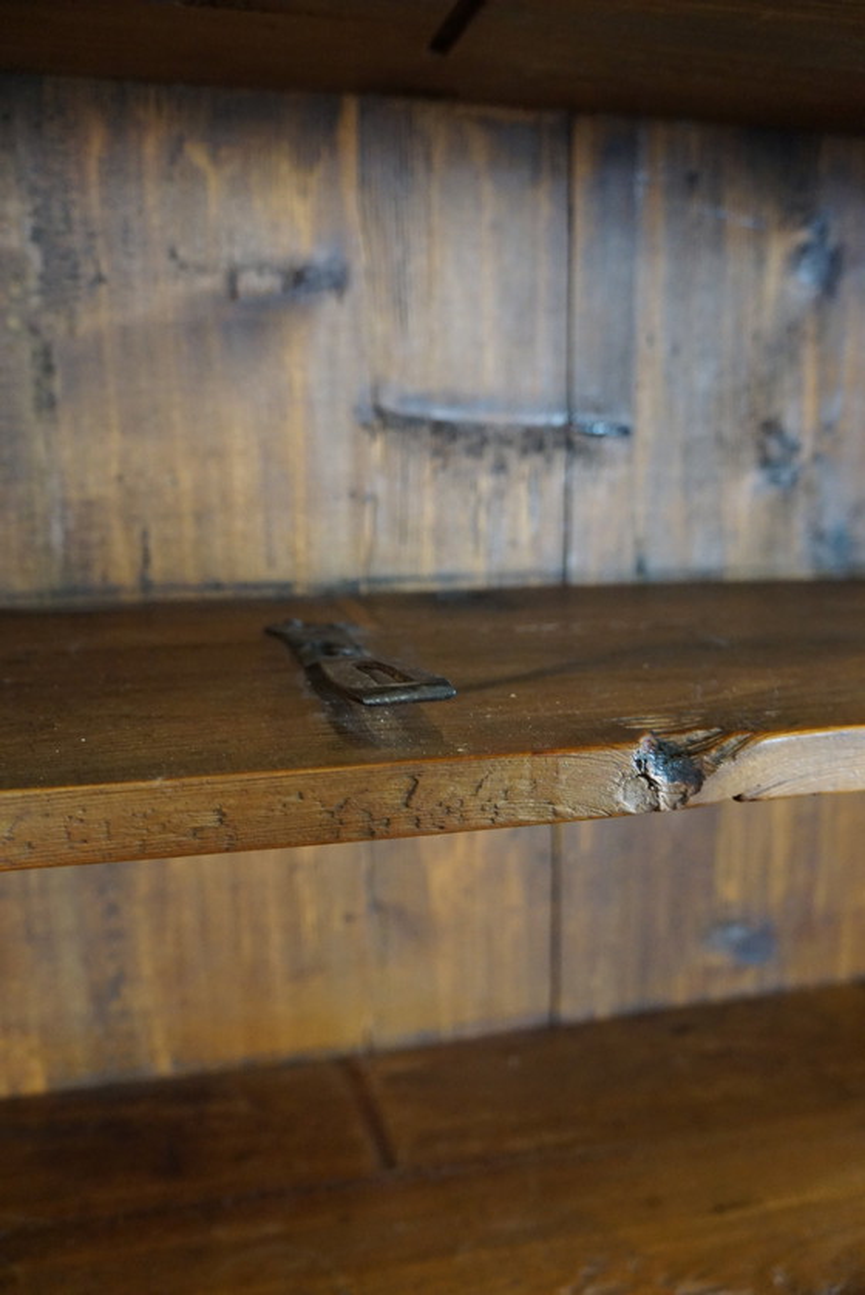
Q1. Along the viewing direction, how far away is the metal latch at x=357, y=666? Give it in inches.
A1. 29.4

